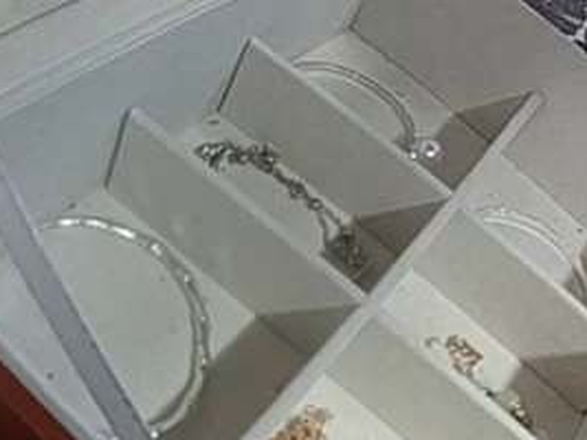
Q1. Find the depth of point 442,289. Answer in a sentence.
A1. The distance between the lens and point 442,289 is 240 mm.

Q2. What's the z-distance of point 383,333 from the camera? Answer in a sentence.
A2. Point 383,333 is at a depth of 185 mm.

Q3. Point 297,192 vs point 396,353: is the first one farther from the camera? (yes/no)
A3. yes

